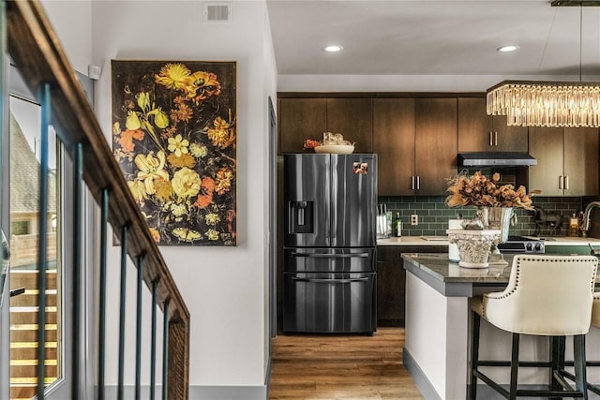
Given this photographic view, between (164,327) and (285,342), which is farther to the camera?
(285,342)

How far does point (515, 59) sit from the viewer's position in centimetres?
494

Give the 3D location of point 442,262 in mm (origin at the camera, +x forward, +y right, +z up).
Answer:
(3400, 922, -405)

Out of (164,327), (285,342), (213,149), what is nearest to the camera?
(164,327)

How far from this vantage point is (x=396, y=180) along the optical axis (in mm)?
5414

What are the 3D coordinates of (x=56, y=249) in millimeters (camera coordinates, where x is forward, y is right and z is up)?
(2879, -1328, -271)

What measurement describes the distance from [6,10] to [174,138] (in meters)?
2.44

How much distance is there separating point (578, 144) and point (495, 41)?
69.5 inches

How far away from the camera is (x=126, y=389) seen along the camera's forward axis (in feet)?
10.6

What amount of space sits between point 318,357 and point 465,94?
303 centimetres

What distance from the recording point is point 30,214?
99.4 inches

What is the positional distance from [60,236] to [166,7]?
4.82 feet

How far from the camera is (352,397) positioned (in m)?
3.36

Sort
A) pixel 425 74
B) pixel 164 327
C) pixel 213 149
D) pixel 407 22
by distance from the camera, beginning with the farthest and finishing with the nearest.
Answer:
1. pixel 425 74
2. pixel 407 22
3. pixel 213 149
4. pixel 164 327

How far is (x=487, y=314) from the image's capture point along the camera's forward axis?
2801 millimetres

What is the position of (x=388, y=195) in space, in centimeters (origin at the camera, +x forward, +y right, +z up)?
(545, 92, 5)

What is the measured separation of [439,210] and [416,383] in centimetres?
250

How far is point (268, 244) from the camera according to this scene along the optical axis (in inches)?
155

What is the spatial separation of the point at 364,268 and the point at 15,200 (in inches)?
124

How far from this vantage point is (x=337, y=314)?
483cm

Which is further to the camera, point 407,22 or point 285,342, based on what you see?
point 285,342

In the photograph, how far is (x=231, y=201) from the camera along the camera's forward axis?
313cm
